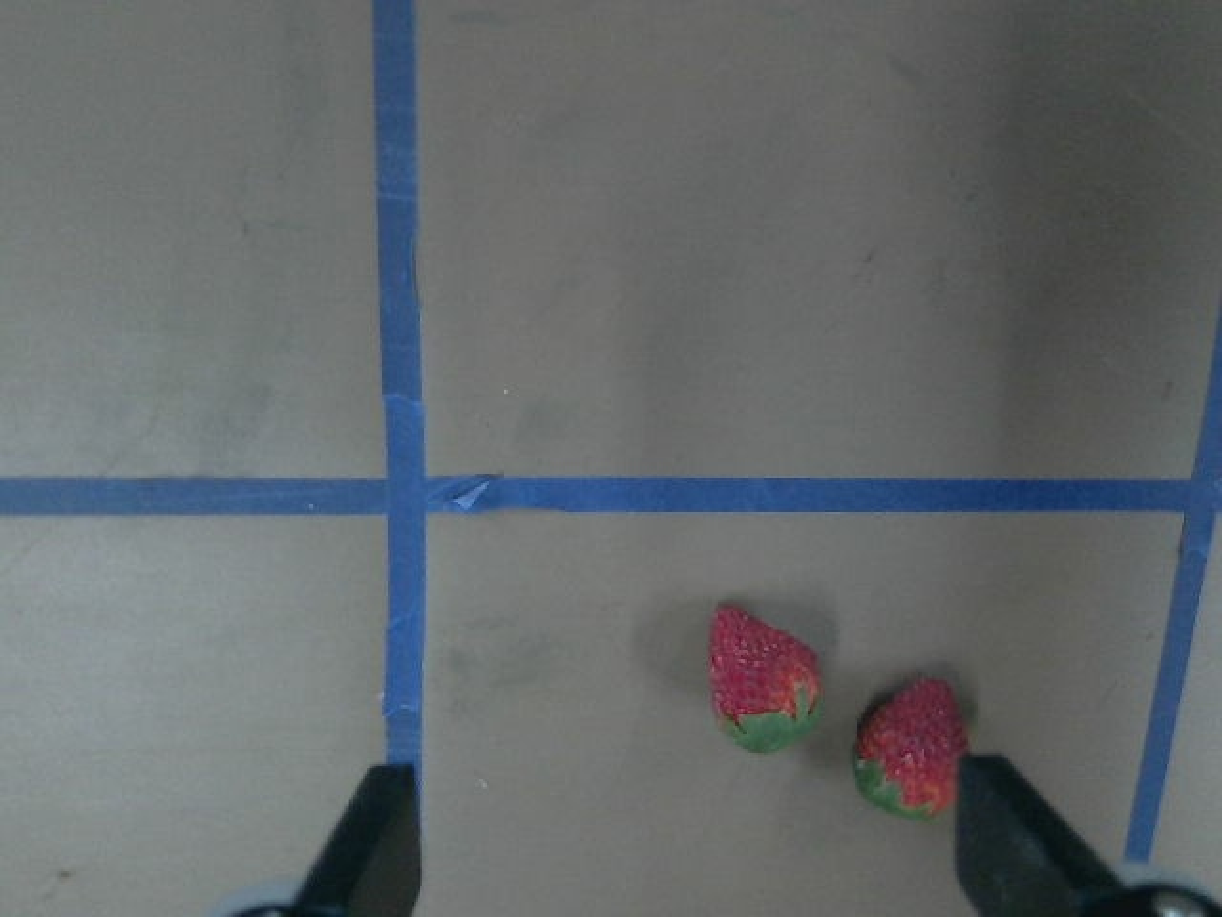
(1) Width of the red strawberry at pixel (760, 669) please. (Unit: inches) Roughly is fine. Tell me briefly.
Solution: Width-wise, the red strawberry at pixel (760, 669) comes in at 1 inch.
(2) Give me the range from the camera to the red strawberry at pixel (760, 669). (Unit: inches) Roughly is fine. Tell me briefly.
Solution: The camera sees the red strawberry at pixel (760, 669) at a depth of 9 inches.
